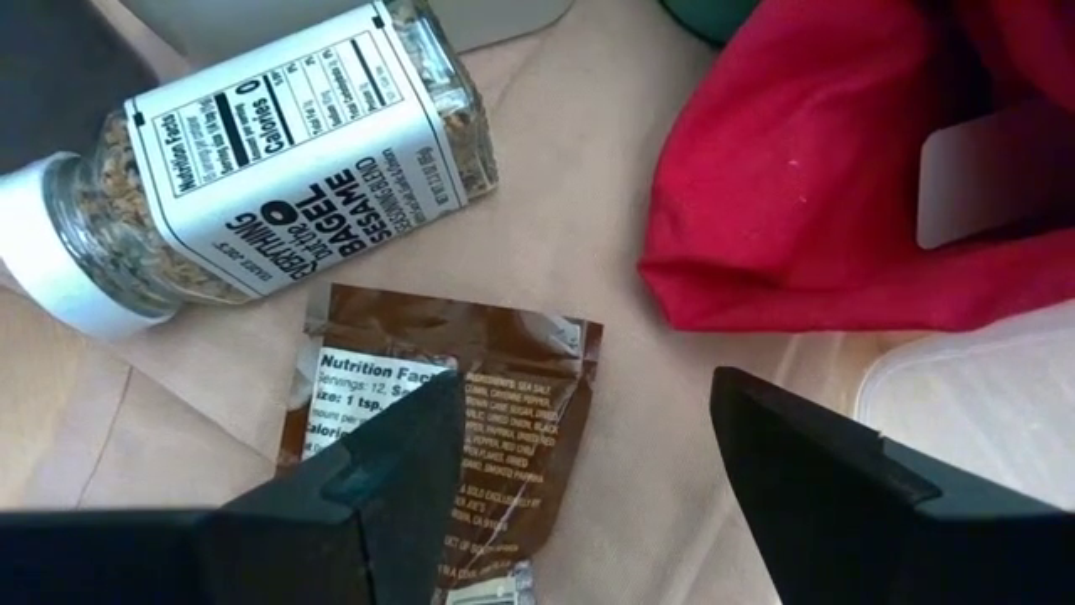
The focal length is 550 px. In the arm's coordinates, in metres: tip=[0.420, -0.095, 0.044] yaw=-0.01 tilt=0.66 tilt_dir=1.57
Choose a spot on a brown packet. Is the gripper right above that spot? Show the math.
Brown packet: at (509, 441)
Spot straight below the gripper: (579, 410)
Offset right in the image ≈ -0.018 m
Offset up in the image ≈ -0.007 m
Image right, in the arm's axes = (cos(yaw), sin(yaw)) = (cos(-0.01), sin(-0.01)) = (1.000, -0.010)
Image up, in the arm's axes = (-sin(yaw), cos(yaw)) = (0.010, 1.000)
Move = offset right · image right + offset up · image up = -0.018 · (1.000, -0.010) + (-0.007) · (0.010, 1.000) = (-0.018, -0.007) m
New position = tip + move = (0.420, -0.095) + (-0.018, -0.007) = (0.402, -0.102) m
Length of the move = √((-0.018)² + (-0.007)²) = 0.019 m
Lined up (within 0.02 m)? 0.019 < 0.02, so yes
